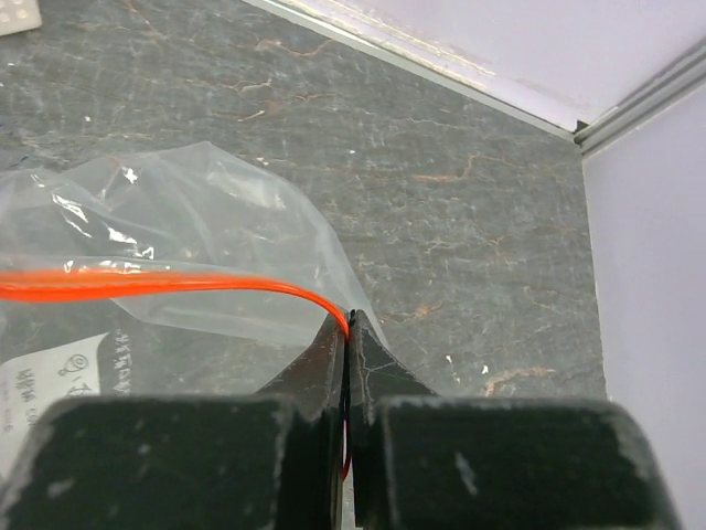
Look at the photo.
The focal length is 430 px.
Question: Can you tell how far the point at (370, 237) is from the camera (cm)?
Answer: about 47.3 centimeters

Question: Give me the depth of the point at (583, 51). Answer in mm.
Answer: about 581 millimeters

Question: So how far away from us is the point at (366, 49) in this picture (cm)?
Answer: about 56.6 centimeters

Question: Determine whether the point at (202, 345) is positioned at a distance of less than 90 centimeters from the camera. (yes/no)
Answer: yes

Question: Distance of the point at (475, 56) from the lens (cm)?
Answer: about 61.0 centimeters

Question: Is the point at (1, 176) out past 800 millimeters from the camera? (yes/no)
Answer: no

